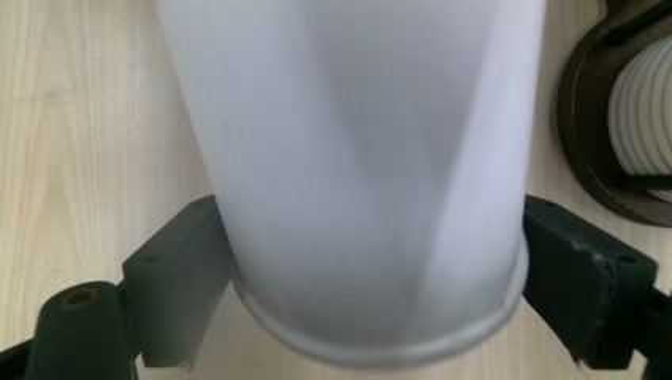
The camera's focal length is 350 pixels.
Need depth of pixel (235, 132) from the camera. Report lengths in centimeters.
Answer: The camera is 5.7 cm from pixel (235, 132).
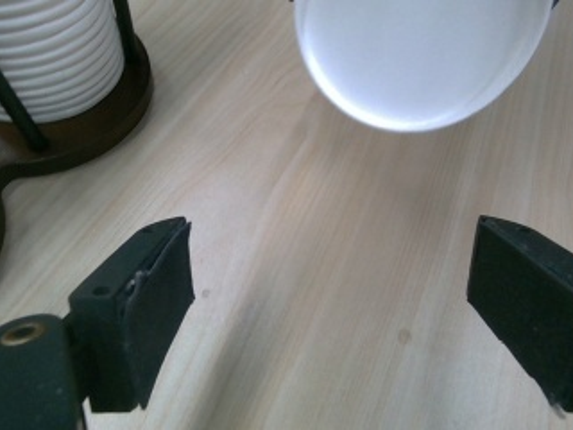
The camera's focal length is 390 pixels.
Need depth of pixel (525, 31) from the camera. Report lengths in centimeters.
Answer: The camera is 12.5 cm from pixel (525, 31).
